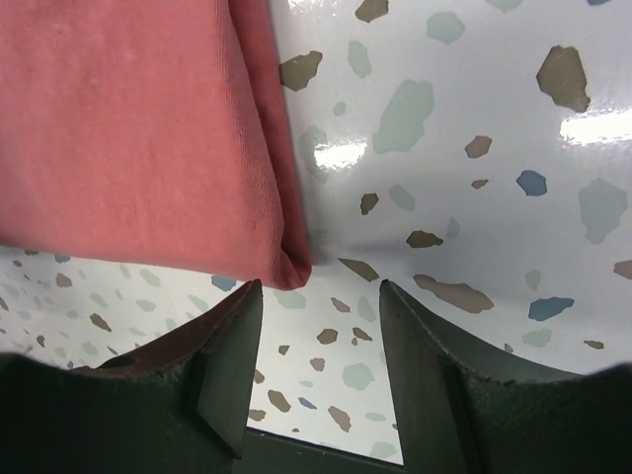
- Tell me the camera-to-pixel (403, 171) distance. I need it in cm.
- It's 13.8cm away.
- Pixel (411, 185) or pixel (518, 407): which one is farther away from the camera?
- Pixel (411, 185) sits farther back.
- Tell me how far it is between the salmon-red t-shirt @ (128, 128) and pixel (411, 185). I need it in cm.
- Looks like 11.9cm.
